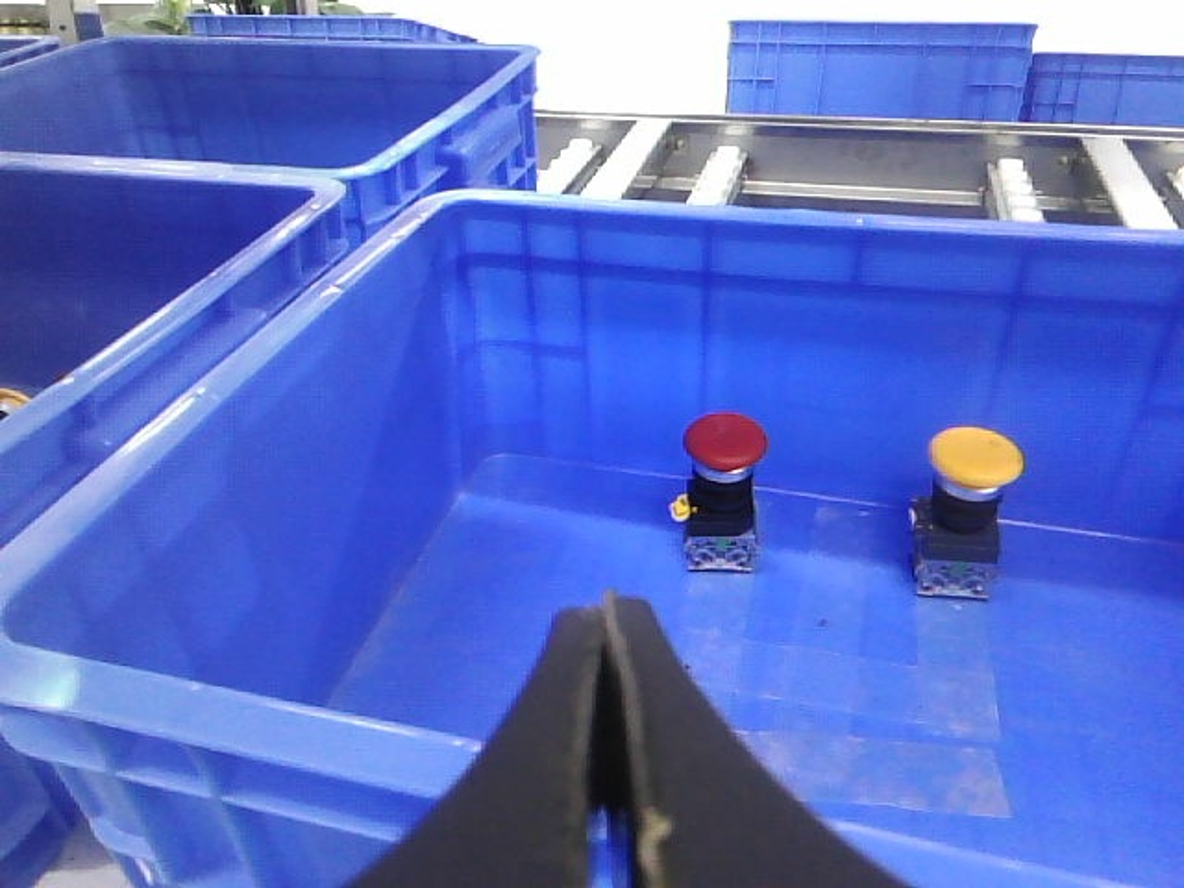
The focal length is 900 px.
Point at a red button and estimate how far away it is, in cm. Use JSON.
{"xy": [726, 443], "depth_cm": 40.4}
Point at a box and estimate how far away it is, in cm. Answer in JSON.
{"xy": [278, 620], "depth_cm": 34.4}
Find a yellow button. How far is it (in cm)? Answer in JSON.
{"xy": [975, 457], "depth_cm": 38.4}
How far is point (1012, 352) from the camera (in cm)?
40.8
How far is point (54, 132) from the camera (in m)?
0.81
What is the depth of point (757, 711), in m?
0.38
